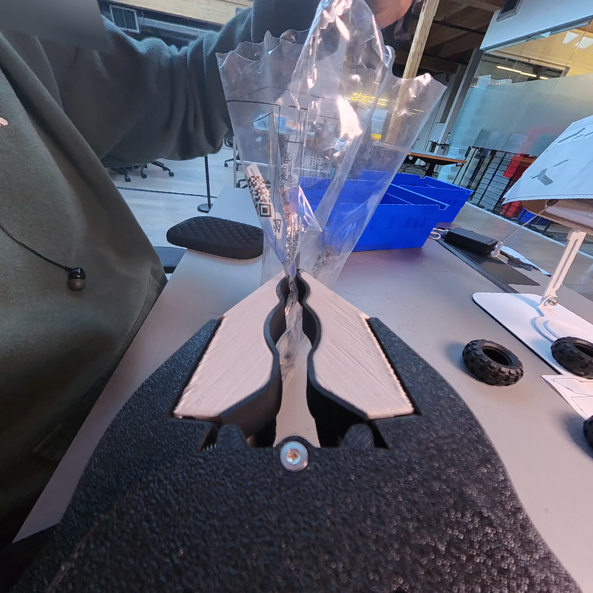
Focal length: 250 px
Not the pixel distance, the real one: how far is point [581, 81] from point [527, 240]? Tell me briefly.
Answer: Roughly 2.16 m in a straight line.
Distance of point [527, 240] from camera < 1.4 m?
Answer: no
From the camera, how far is point [462, 359]? Tell me briefly.
Answer: 0.30 m or so.
